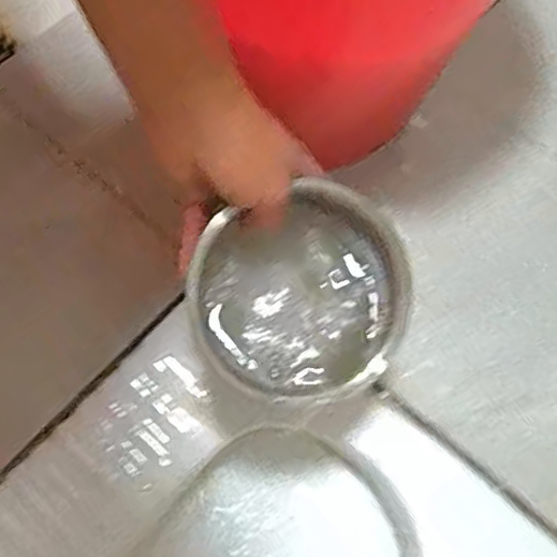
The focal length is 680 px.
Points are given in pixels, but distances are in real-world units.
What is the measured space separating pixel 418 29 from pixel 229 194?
0.681 ft

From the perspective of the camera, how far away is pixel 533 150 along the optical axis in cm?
66.5

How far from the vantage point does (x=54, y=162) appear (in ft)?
1.869

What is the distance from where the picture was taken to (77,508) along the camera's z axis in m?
0.479

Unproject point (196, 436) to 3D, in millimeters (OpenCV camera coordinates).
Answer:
(-63, 119, 508)

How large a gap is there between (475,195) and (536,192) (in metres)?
0.059

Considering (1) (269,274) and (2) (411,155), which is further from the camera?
(2) (411,155)

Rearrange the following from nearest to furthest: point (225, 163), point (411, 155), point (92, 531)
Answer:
point (225, 163) < point (92, 531) < point (411, 155)

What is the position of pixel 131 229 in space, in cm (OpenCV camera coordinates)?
(-12.4, -4.2, 55.5)

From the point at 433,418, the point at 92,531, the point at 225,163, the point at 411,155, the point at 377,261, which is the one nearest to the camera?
the point at 225,163

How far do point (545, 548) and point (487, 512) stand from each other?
44 mm

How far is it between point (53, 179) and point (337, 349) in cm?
30.4

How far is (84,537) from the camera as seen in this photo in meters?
0.472

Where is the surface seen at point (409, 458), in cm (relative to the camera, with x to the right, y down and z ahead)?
(9.5, 13.4, 52.3)

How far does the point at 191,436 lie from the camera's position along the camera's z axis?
508mm

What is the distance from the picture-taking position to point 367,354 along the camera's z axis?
41.3cm

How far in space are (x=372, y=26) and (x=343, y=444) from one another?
300 mm

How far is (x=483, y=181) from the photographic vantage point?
0.648 metres

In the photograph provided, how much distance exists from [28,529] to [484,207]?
1.535ft

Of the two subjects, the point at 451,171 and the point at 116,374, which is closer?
the point at 116,374

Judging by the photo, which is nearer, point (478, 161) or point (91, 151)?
point (91, 151)

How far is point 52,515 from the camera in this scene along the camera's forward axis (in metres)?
0.472

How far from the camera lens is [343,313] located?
421 mm
